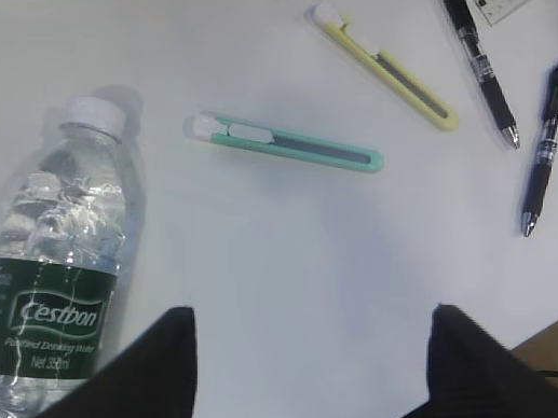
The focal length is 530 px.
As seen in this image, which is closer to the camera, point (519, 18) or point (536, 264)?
point (536, 264)

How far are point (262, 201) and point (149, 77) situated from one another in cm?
11.0

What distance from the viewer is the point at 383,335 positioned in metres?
0.340

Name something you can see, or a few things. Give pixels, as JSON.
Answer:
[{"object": "water bottle", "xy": [51, 288]}]

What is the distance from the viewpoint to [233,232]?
339 mm

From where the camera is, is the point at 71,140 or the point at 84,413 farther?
the point at 71,140

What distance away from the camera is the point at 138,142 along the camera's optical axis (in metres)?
0.342

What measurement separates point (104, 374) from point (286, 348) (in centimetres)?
24.9

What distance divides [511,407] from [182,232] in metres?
0.274

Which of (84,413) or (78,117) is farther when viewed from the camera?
(78,117)

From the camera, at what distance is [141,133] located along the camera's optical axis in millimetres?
344

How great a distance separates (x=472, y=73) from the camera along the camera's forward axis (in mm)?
387

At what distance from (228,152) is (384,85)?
4.83 inches

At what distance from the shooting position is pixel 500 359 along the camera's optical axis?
91 millimetres

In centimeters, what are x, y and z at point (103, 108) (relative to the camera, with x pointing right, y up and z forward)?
(-9.9, 5.7, 30.4)

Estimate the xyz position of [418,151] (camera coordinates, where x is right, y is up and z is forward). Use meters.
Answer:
(0.098, 0.041, 0.369)

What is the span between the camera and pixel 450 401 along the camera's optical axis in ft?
0.340

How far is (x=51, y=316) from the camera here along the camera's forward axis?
0.262 metres
